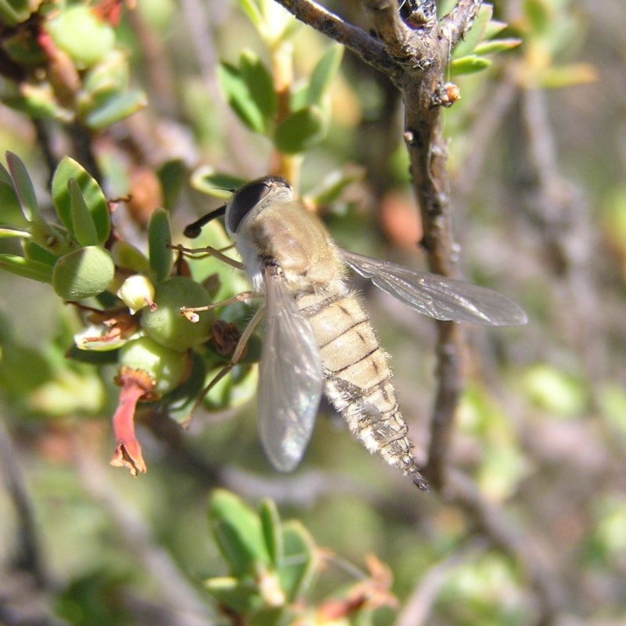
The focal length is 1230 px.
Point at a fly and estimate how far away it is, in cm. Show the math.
Location: (330, 324)
Edge pixels: (243, 185), (426, 488)
Apparent span = √((426 - 243)² + (488 - 185)²) = 354 px
Actual span ≈ 1.8 cm
Depth = focal length · actual span / apparent span = 1230 · 1.8 / 354 = 6.3 cm
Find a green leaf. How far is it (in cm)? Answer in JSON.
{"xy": [87, 195], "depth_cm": 5.0}
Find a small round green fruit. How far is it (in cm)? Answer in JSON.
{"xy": [172, 317], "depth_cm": 5.1}
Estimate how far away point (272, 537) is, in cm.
5.9
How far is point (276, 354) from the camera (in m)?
0.06
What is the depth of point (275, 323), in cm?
5.7
